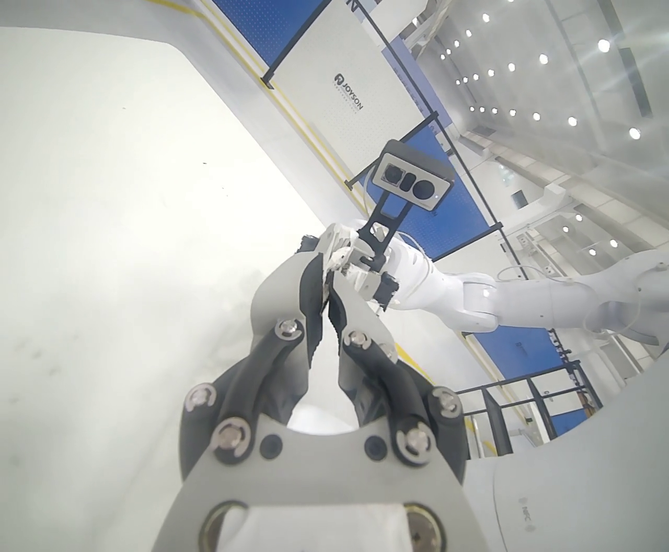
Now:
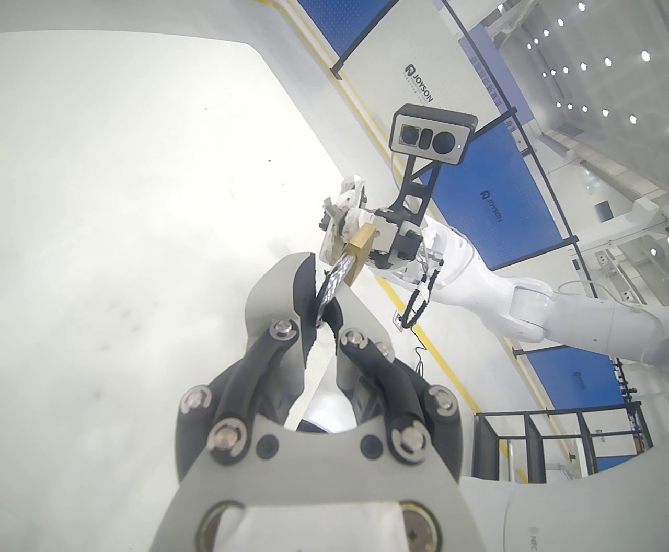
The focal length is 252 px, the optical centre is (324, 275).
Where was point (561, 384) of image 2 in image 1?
[507, 356]
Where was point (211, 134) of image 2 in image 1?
[135, 138]
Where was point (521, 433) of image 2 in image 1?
[482, 406]
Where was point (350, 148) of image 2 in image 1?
[290, 156]
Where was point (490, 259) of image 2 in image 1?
[431, 251]
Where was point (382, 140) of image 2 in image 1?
[321, 149]
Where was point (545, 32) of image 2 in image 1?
[456, 43]
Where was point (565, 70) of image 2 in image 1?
[475, 77]
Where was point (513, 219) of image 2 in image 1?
[446, 213]
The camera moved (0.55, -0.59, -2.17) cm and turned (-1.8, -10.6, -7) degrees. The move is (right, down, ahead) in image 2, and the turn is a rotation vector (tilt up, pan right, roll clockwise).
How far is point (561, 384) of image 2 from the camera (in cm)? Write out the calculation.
Match in image 1: (507, 356)
Lens distortion: too large to triangulate
Estimated depth: about 358.3 cm
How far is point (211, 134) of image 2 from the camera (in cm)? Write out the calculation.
Match in image 1: (135, 138)
Lens distortion: too large to triangulate
Estimated depth: about 39.2 cm
